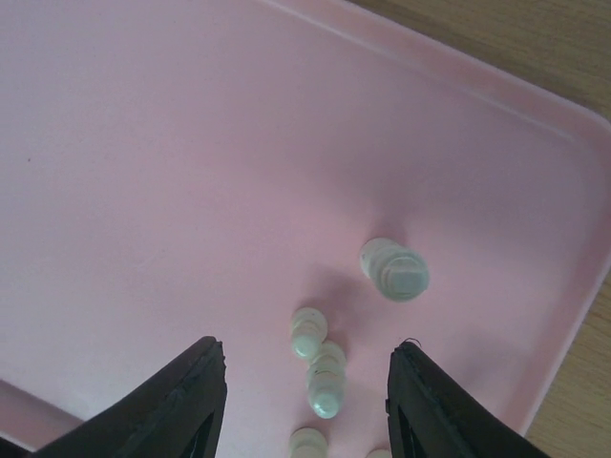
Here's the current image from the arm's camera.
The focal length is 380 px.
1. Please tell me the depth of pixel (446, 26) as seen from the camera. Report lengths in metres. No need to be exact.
Around 0.16 metres.
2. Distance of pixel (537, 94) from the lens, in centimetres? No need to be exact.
Around 15 centimetres.
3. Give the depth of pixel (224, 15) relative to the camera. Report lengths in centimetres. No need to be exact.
Around 16 centimetres.
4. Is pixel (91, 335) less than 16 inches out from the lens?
Yes.
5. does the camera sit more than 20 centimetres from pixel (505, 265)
No.
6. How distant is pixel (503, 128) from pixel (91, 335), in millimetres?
Around 199 millimetres.
